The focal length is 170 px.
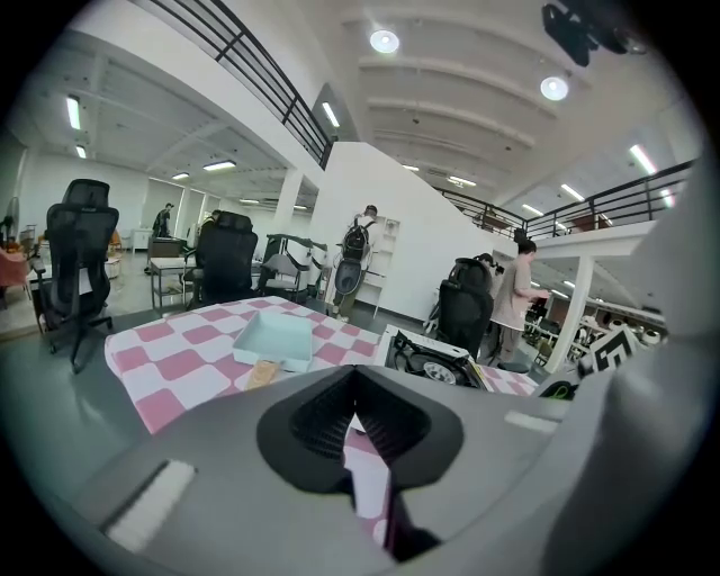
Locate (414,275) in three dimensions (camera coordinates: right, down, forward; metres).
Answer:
(1.195, -0.206, 3.277)

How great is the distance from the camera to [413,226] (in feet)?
10.416

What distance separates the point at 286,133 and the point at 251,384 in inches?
132.80

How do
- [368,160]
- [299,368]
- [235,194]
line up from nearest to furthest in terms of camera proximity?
[299,368] → [368,160] → [235,194]

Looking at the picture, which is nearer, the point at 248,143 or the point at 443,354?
the point at 443,354

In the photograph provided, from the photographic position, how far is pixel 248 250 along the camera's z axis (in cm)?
145.2

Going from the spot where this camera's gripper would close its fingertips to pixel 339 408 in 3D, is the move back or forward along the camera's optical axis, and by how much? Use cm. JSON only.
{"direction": "back", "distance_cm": 2.7}

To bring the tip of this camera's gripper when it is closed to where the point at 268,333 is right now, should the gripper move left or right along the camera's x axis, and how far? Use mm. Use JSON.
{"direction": "left", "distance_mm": 237}

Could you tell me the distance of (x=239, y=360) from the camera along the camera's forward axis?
27.6cm

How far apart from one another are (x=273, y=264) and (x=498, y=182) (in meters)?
8.677

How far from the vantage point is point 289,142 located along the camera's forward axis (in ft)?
7.369

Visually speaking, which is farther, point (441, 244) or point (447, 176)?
point (447, 176)

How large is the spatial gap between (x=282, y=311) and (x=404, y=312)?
123.56 inches

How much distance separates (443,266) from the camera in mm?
3154

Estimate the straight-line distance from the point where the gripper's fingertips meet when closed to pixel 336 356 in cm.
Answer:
33.1

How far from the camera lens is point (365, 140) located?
16.390 feet

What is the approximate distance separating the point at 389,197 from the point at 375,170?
2.377ft

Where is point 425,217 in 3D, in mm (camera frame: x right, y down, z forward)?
(1419, -1357, 3111)

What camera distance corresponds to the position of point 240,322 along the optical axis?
416 mm

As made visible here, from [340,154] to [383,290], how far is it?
129.24 inches

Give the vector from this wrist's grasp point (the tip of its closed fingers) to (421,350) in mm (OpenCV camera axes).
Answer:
(139, 91, 237)

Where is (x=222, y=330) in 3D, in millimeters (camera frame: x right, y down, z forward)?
(-329, 112, 350)

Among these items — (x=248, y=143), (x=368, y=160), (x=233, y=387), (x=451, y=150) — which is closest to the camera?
(x=233, y=387)

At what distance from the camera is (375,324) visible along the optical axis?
9.269 feet

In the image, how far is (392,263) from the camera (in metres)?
3.330

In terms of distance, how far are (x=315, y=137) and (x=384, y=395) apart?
15.221ft
